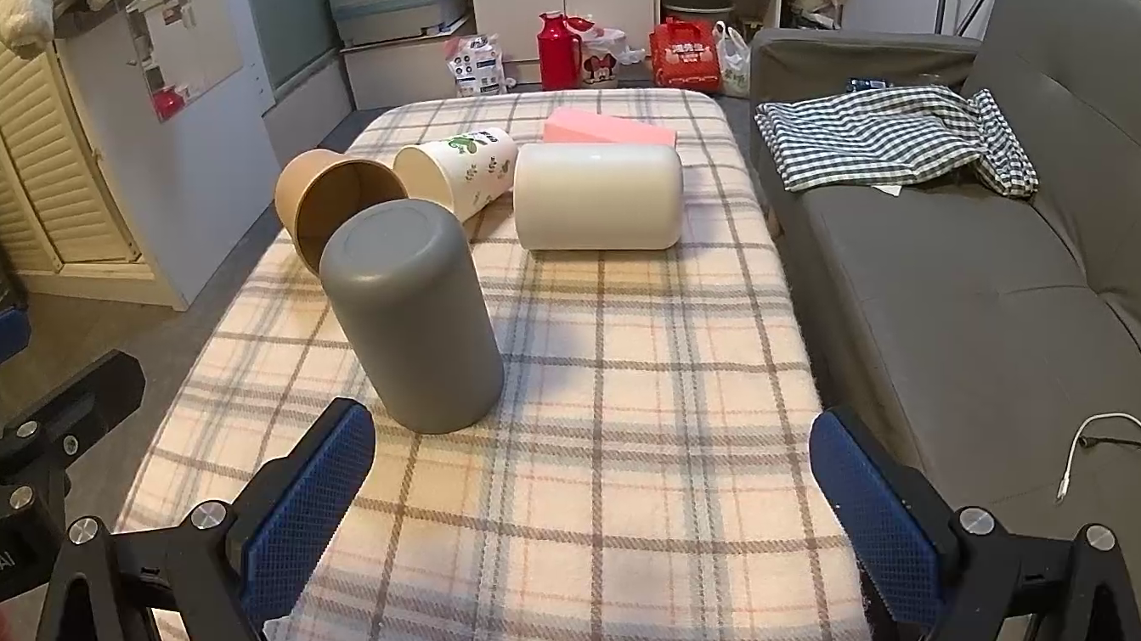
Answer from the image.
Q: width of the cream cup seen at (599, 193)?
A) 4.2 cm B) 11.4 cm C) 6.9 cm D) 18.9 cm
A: C)
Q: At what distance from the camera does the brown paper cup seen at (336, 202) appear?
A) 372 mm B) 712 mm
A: A)
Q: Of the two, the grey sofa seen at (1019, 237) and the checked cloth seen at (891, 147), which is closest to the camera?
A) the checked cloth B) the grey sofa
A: B)
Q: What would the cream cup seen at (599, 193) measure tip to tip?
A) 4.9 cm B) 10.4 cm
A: B)
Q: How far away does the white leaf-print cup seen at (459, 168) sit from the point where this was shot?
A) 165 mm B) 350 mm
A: B)
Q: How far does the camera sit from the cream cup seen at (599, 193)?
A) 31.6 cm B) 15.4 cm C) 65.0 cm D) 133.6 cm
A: A)
